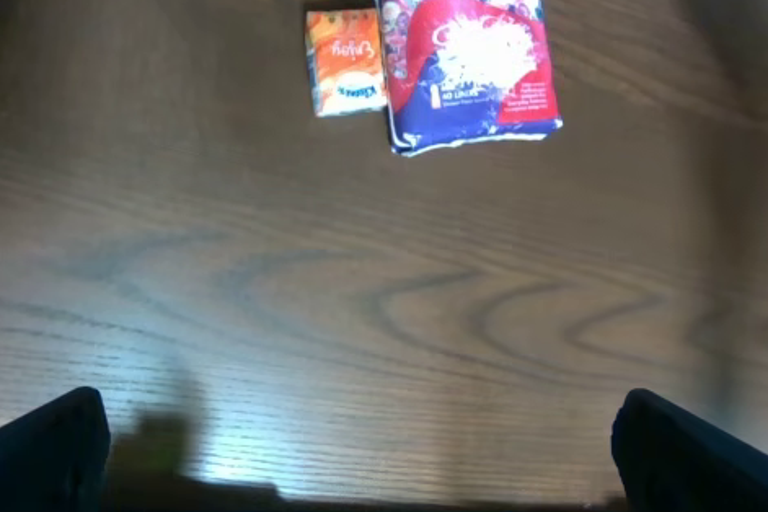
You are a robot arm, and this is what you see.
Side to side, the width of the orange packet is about five centimetres.
